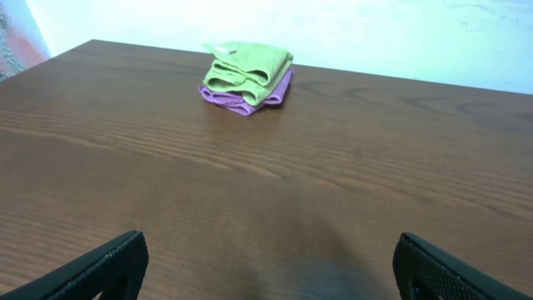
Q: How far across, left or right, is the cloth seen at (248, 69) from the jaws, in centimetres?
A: left 3.0
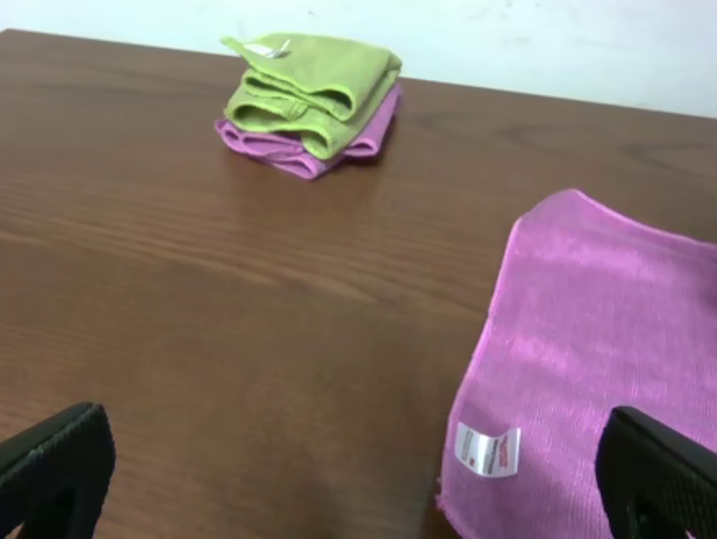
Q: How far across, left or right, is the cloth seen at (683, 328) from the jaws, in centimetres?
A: right 20.5
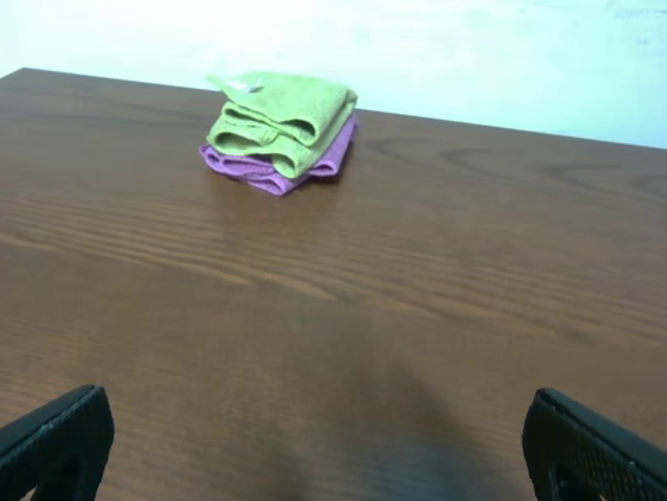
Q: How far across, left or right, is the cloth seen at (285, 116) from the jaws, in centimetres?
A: left 2.6
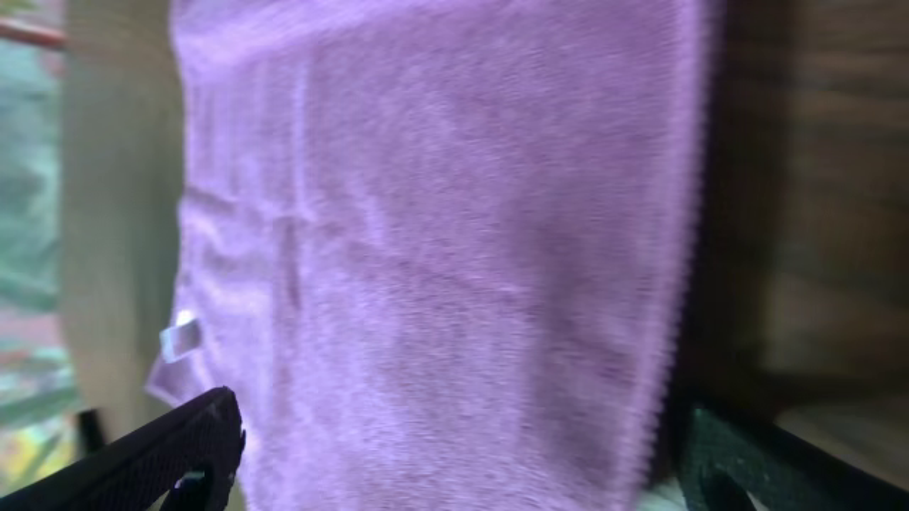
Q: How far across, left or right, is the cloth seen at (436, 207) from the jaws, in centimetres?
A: left 0.4
